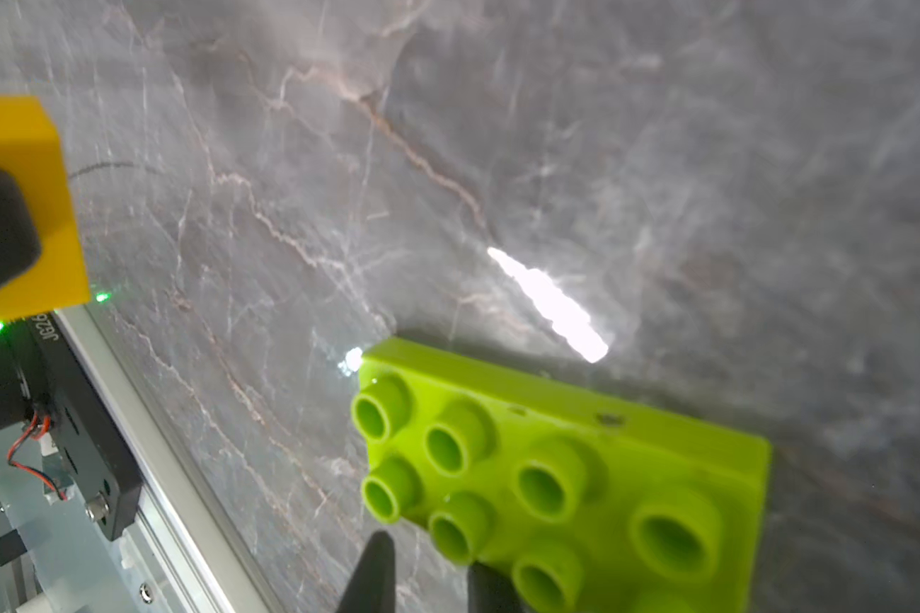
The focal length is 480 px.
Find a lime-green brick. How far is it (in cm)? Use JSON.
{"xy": [579, 489], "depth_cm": 6.3}
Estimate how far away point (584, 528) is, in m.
0.068
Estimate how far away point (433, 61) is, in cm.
7.2
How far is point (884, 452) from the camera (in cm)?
5.2
